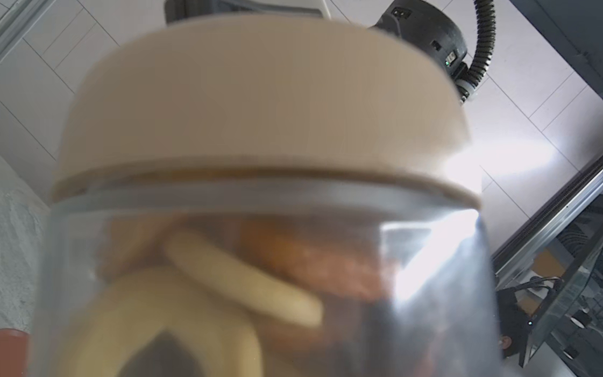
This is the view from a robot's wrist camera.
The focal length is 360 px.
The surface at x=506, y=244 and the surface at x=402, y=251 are 83.4 centimetres apart.
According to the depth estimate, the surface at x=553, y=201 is 80.6 centimetres from the camera.
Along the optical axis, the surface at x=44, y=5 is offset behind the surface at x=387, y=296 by 58.6 centimetres.
